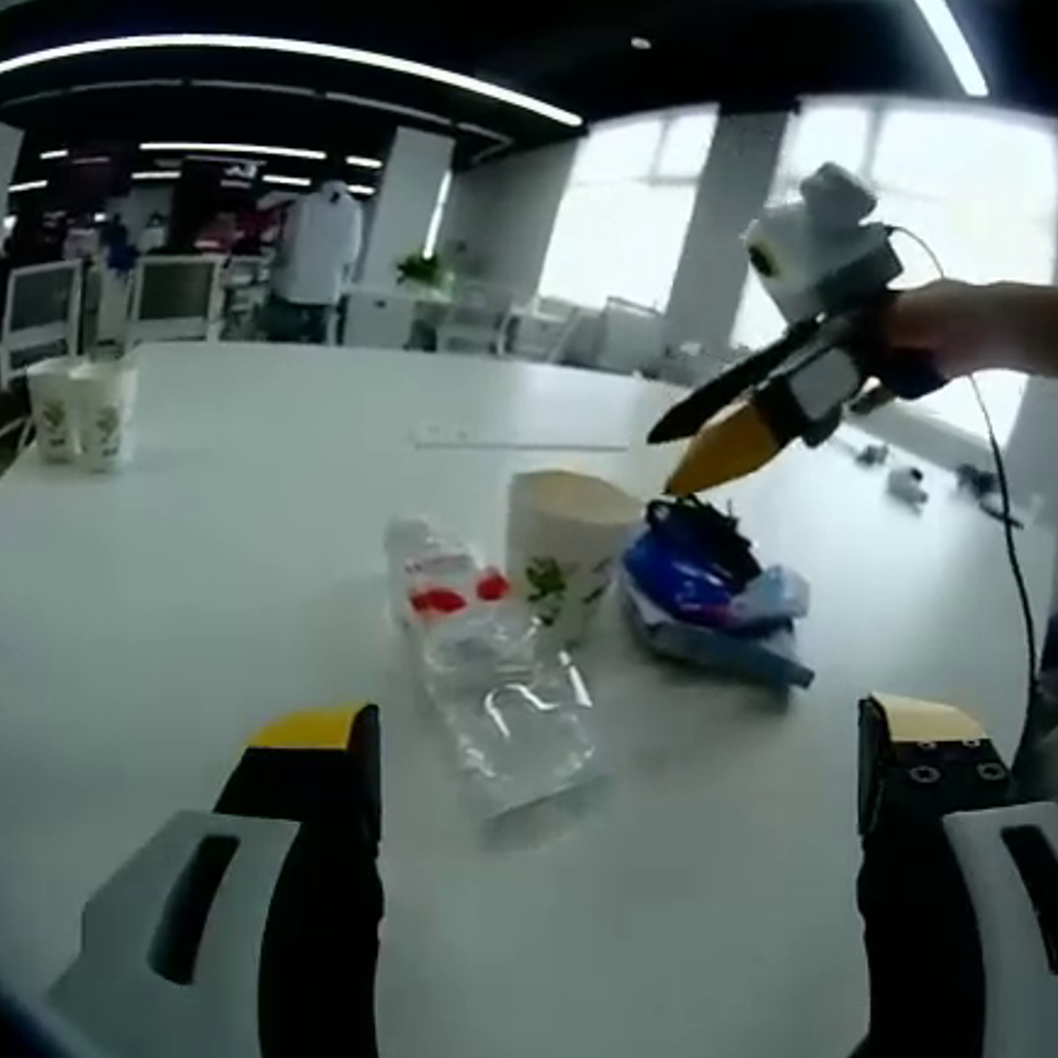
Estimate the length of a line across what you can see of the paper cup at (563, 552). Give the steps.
Actual size ≈ 6.0 cm
Edge pixels: (508, 525), (613, 577)
Apparent size = √((613 - 508)² + (577 - 525)²) = 117 px
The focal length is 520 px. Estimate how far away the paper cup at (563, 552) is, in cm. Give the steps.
Depth = focal length × actual size / apparent size = 520 × 6.0 / 117 = 26.7 cm
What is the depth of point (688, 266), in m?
3.232
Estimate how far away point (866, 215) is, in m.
0.214
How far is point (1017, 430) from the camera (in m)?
1.802
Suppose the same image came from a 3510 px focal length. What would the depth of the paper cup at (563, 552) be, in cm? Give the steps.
Depth = focal length × actual size / apparent size = 3510 × 6.0 / 117 = 180.0 cm
